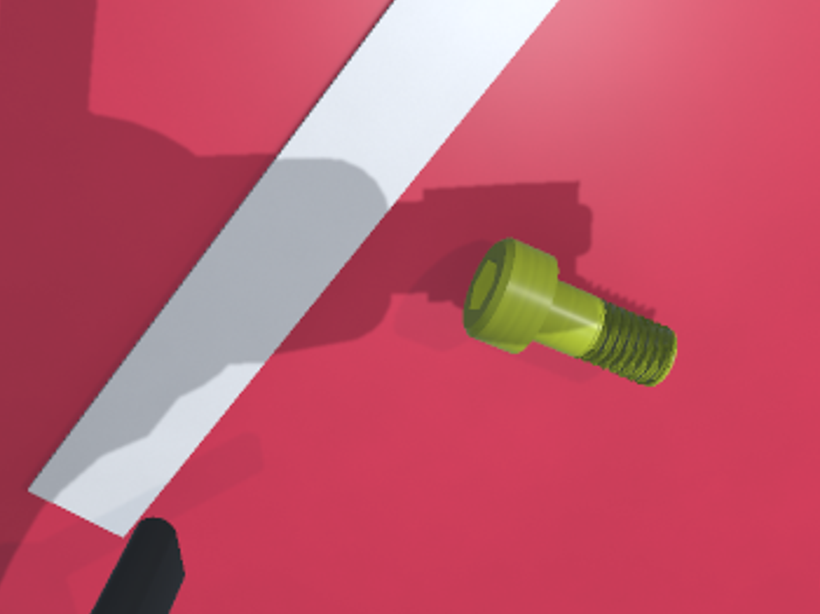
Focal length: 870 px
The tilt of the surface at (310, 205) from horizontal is 0°.
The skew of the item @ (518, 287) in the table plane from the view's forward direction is 63°.
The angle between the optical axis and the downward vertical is 27°.
